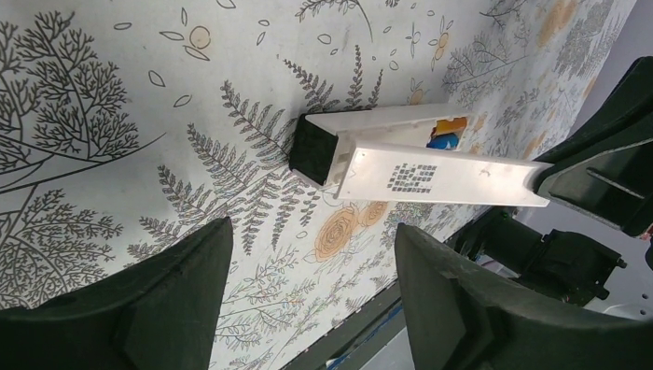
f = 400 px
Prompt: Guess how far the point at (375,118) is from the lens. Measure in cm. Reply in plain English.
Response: From the lens, the point at (375,118) is about 19.9 cm away.

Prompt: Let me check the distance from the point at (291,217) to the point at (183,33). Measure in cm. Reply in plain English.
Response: The point at (183,33) lies at a distance from the point at (291,217) of about 11.4 cm.

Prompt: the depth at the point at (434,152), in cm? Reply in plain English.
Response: From the lens, the point at (434,152) is about 18.7 cm away.

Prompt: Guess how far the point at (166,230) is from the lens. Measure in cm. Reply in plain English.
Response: The camera sees the point at (166,230) at a depth of 15.6 cm.

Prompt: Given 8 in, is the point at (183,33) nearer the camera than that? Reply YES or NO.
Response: YES.

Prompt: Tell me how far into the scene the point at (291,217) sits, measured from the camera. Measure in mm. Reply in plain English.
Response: From the viewpoint of this photo, the point at (291,217) is 213 mm away.

